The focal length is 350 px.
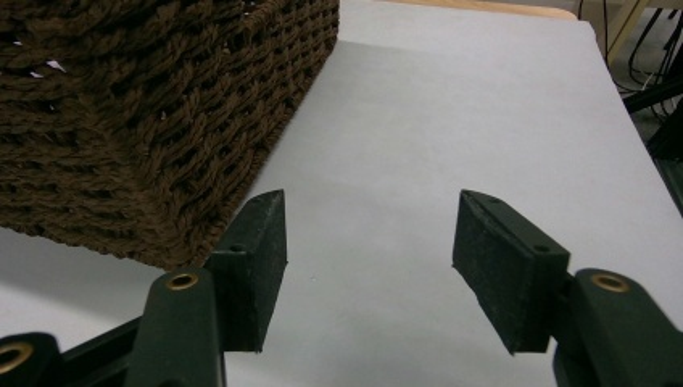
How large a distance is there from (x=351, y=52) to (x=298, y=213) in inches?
7.16

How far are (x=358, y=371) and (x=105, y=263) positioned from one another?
12.3 cm

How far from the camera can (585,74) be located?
274 mm

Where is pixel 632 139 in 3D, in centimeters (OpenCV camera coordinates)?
(18.4, -3.4, 21.9)

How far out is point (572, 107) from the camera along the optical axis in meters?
0.243

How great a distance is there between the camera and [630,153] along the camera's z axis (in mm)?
210

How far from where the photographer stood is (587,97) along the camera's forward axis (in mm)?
251

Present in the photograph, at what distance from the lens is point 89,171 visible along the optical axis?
4.73 inches

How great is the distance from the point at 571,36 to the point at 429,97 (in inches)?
7.21

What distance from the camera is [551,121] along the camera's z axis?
0.232 meters

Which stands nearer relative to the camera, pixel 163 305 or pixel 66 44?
pixel 163 305

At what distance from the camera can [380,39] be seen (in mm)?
319

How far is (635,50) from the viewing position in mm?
1273

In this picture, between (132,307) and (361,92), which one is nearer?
(132,307)

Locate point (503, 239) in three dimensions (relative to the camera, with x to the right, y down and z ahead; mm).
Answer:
(35, 10, 76)

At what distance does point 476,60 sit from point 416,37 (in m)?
0.063

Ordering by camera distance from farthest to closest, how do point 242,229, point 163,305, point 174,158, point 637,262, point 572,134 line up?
1. point 572,134
2. point 637,262
3. point 174,158
4. point 242,229
5. point 163,305

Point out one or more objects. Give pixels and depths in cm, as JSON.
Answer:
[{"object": "basket", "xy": [147, 121], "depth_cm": 11.1}]
